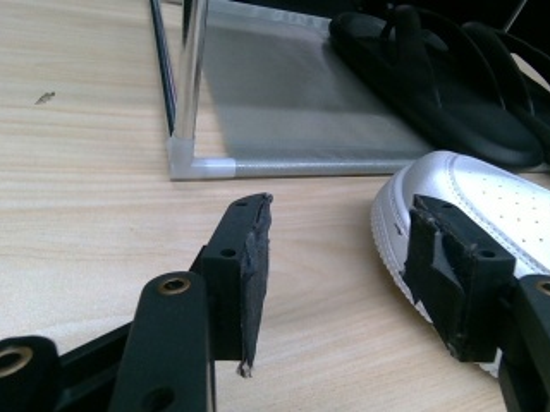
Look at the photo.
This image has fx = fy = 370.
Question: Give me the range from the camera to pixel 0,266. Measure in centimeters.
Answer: About 16.0 centimeters.

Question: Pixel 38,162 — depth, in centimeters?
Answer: Pixel 38,162 sits about 20.2 centimeters away.

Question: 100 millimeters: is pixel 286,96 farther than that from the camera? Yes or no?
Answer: yes

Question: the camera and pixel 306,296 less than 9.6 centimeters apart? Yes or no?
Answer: no

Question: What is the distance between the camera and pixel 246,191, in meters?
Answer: 0.219 meters.

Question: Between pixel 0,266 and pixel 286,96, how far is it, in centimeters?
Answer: approx 21.2 centimeters

